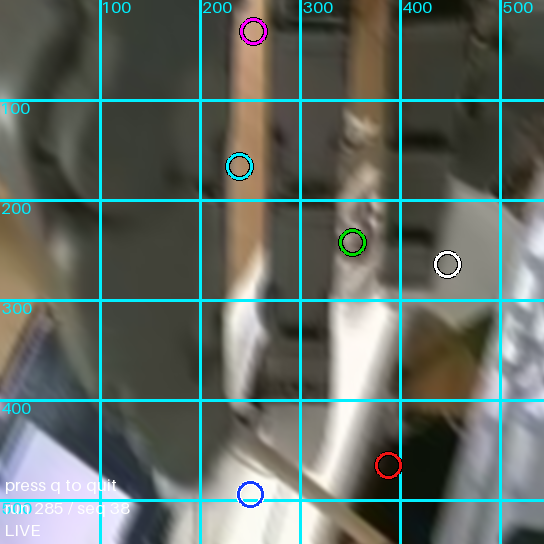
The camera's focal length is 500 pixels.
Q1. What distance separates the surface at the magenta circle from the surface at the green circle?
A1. Approx. 102.7 in

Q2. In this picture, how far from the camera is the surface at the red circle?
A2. Approx. 37.5 in

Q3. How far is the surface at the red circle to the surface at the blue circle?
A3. Approx. 12.6 in

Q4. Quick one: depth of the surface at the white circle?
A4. Approx. 26.0 in

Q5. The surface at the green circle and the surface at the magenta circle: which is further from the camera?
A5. The surface at the magenta circle

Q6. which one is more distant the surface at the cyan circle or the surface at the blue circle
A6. The surface at the cyan circle

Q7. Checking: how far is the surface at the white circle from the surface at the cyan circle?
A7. Approx. 80.2 in

